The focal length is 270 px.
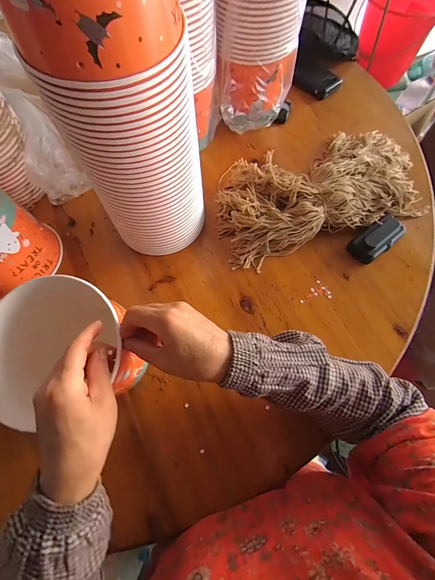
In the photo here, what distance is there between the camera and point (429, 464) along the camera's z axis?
0.815ft

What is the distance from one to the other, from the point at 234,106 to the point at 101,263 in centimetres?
42.0

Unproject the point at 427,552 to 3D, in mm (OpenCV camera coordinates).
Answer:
(156, 196, 204)

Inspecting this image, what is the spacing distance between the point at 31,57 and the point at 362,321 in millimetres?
513

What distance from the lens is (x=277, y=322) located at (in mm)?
446

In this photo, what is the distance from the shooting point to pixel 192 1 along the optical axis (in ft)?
1.17

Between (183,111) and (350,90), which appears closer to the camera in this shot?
(183,111)

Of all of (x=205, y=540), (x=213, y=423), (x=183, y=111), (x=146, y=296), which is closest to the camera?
(x=205, y=540)

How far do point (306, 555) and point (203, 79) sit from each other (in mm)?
629

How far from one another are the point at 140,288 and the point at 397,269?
0.45 metres

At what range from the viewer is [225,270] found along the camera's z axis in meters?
0.48

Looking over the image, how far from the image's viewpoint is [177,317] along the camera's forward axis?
25.5 centimetres

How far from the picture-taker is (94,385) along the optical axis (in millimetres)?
245

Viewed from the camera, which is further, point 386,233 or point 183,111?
point 386,233

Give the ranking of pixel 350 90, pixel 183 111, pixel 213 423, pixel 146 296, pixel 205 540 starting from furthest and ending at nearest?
1. pixel 350 90
2. pixel 146 296
3. pixel 213 423
4. pixel 183 111
5. pixel 205 540

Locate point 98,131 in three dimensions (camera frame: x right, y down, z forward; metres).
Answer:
(-0.140, -0.187, 0.324)

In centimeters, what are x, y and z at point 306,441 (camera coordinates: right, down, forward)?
(12.1, 20.8, 37.5)

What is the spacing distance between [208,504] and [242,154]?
2.032 feet

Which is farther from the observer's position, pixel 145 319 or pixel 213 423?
pixel 213 423

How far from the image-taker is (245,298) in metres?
0.46

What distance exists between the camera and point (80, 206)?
54.2 cm

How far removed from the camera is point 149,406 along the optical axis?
0.40 m

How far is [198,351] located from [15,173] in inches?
19.71
